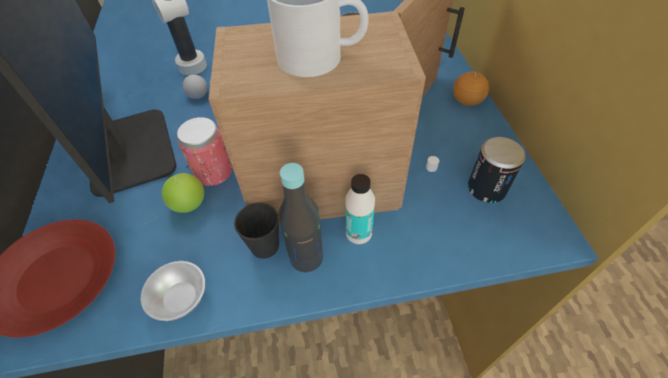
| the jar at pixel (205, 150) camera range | 28.2 inches |
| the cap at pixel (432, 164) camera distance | 31.0 inches |
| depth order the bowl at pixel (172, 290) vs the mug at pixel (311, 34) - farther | the bowl |
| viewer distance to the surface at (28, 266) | 27.3 inches |
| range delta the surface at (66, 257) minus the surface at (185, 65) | -11.7 inches |
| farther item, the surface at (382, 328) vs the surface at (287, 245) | the surface at (382, 328) |
